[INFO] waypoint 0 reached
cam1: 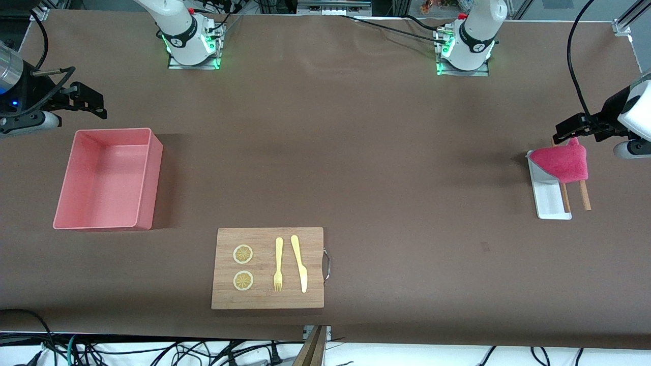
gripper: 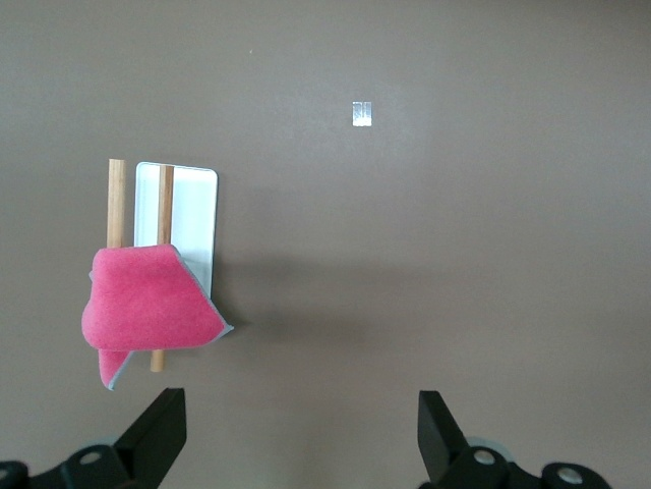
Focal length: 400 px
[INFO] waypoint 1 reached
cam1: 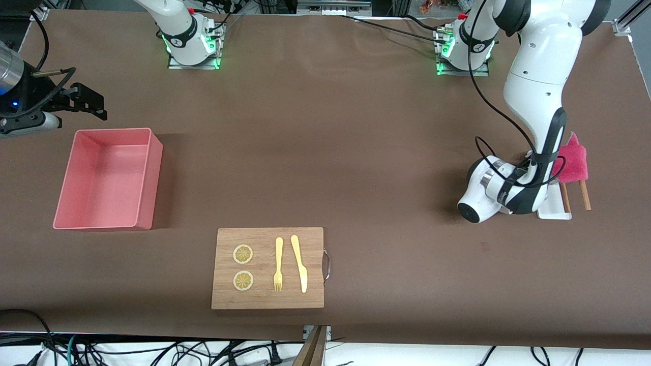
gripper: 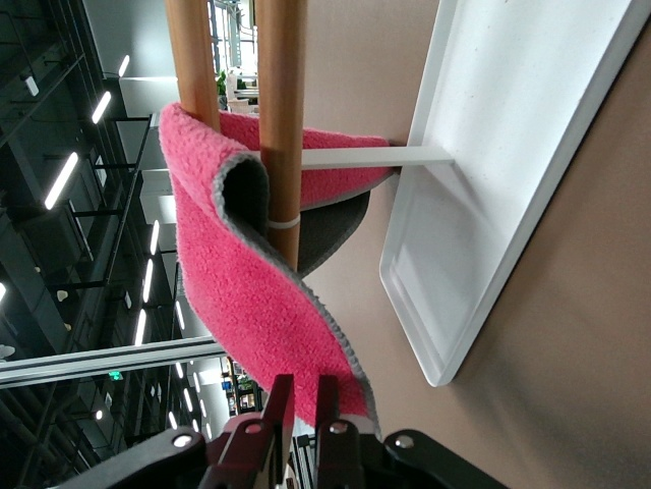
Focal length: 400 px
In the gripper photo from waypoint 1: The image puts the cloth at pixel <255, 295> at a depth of 0.16m.
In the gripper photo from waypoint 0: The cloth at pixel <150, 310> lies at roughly 0.43m from the camera.
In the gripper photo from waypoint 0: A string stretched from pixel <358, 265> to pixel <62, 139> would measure 0.43m.
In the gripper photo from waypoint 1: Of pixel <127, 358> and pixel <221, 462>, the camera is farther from pixel <127, 358>.
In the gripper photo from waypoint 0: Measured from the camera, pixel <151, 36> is 0.50m away.
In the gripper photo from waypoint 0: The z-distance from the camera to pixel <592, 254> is 0.55m.
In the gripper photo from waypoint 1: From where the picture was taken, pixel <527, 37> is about 0.15m away.
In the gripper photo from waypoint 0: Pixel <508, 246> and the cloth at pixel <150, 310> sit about 0.47m from each other.
